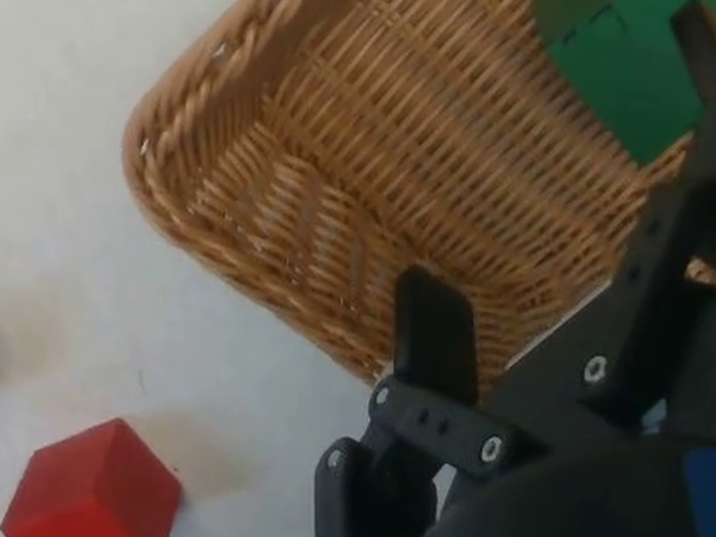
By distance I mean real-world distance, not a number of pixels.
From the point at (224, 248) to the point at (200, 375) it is 13.1 cm.
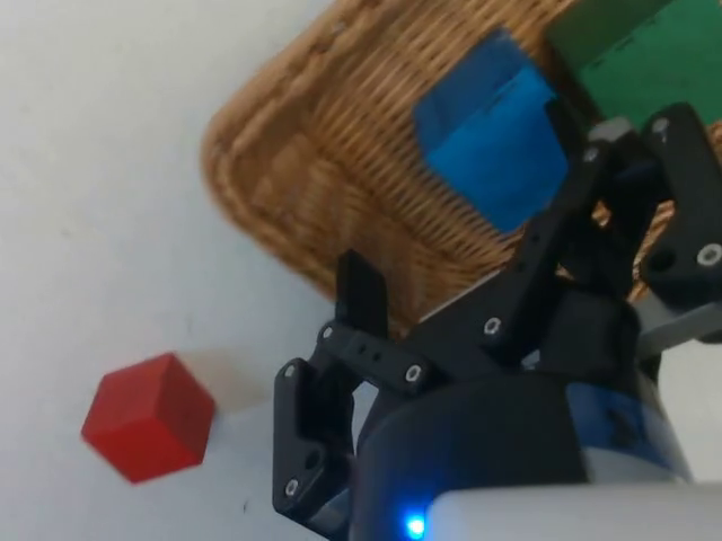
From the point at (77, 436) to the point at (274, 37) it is 30.0 cm.
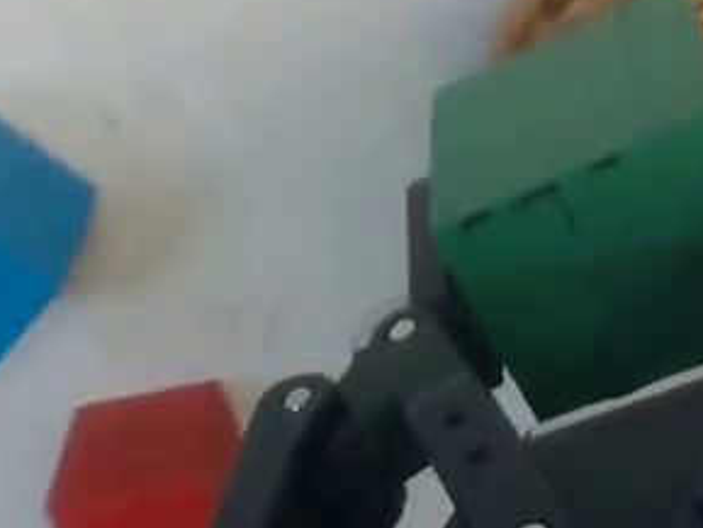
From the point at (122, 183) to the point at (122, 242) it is 2.0 cm.
